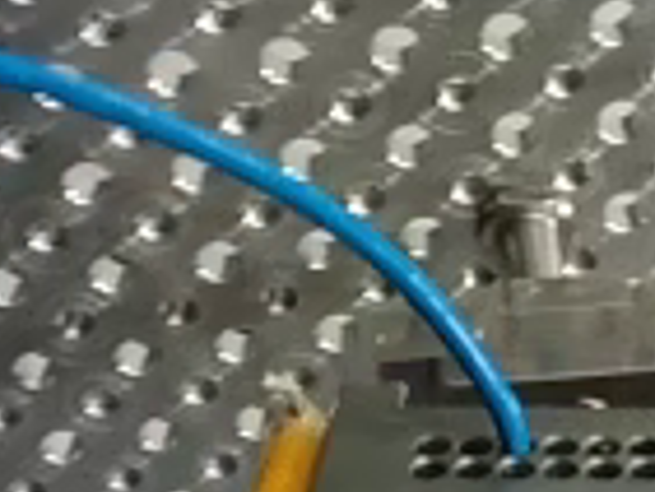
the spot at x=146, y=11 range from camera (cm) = 25
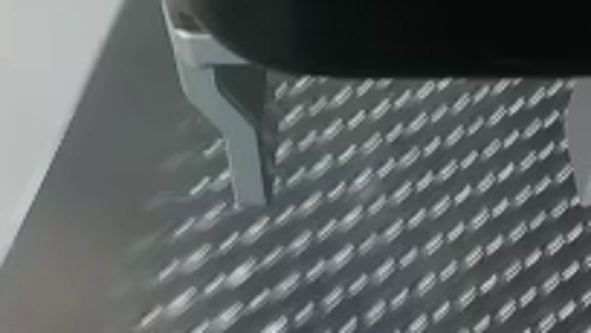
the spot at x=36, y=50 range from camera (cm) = 41
